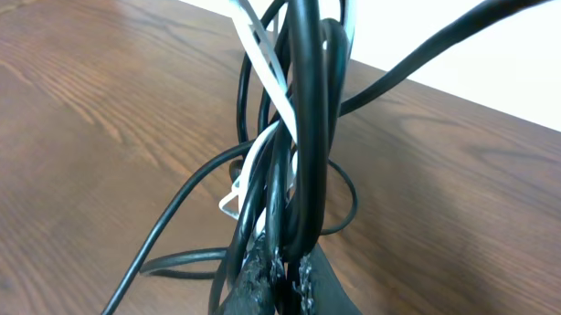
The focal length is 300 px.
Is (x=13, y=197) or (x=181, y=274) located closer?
(x=181, y=274)

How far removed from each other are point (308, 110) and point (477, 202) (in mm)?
365

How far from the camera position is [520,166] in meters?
0.376

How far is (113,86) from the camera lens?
0.474 m

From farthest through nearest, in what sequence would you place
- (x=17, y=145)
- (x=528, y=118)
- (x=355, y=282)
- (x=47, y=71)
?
(x=47, y=71) > (x=528, y=118) > (x=17, y=145) > (x=355, y=282)

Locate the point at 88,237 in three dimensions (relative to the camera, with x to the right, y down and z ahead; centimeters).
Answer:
(-20.7, 8.7, 31.5)

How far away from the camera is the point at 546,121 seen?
0.417 m

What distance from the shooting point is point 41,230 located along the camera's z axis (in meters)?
0.320

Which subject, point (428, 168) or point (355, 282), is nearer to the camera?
point (355, 282)

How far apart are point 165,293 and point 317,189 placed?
0.884 ft

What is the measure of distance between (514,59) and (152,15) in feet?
2.116

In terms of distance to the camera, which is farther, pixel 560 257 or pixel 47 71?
pixel 47 71

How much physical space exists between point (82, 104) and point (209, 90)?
0.631ft

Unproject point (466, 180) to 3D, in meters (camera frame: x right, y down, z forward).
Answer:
(0.229, 0.028, 0.363)

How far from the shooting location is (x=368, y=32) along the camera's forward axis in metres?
0.471

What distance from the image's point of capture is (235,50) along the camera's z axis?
0.536 metres

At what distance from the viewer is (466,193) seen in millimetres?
352

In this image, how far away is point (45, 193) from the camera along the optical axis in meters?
0.349

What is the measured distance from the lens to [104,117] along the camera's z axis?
0.429 meters

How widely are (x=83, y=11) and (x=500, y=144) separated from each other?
2.664ft

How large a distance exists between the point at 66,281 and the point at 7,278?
58 mm

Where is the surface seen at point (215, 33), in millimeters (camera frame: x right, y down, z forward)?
(-127, -241, 574)

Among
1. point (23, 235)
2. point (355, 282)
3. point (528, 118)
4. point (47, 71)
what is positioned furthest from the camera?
point (47, 71)
